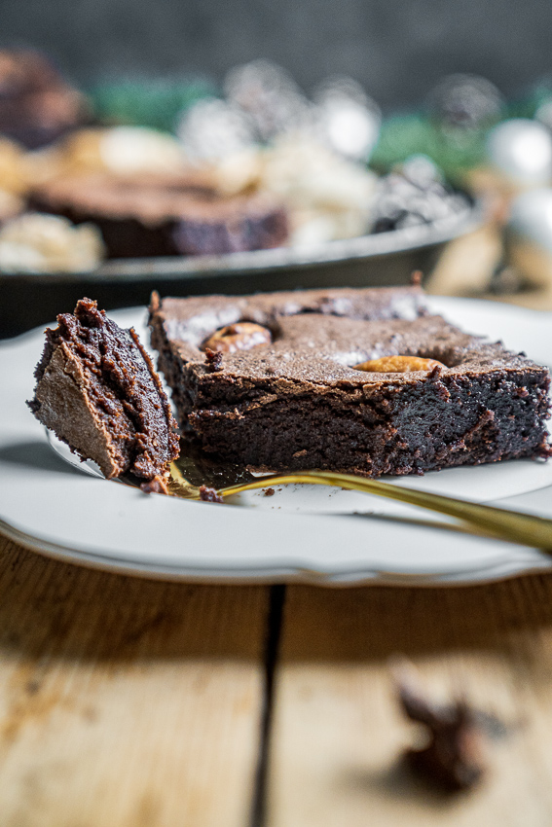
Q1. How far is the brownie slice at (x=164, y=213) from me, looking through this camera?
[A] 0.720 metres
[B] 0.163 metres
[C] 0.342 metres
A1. C

